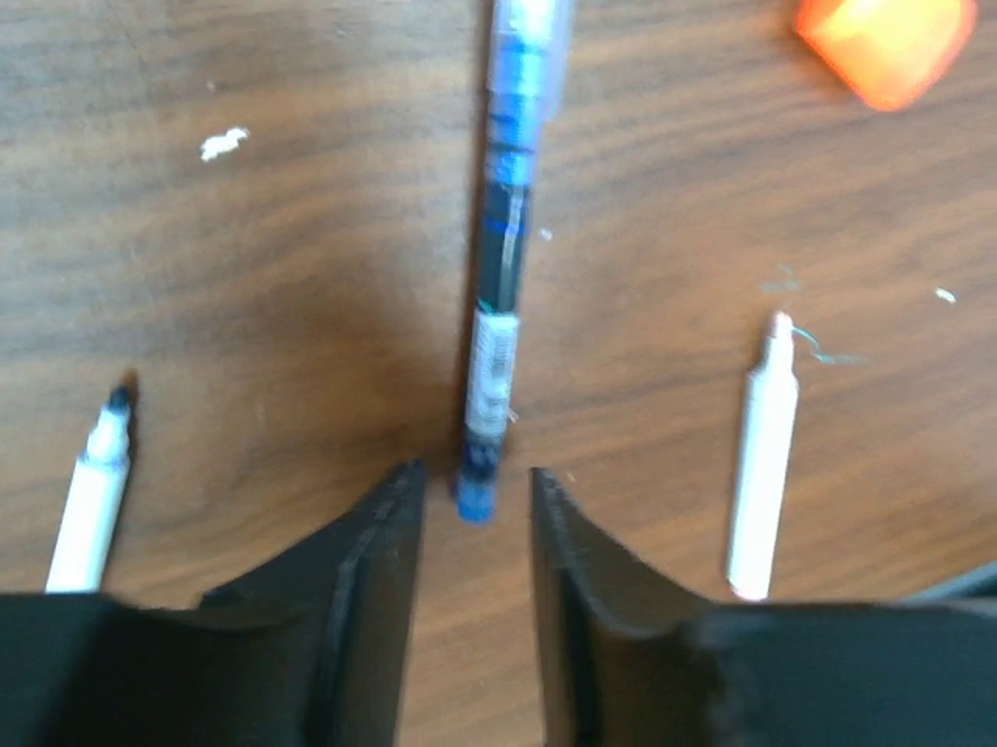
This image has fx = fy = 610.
Should I advise someone starting from the orange cap near 884,47 to search to the left in the image for the black-tipped white pen near 94,498? Answer: yes
Would the orange cap near 884,47 be in the half of this photo touching the neighbouring image if the neighbour went on the left? Answer: no
Pushing the blue pen near 499,263 away from the black-tipped white pen near 94,498: left or right, camera view? Answer: right
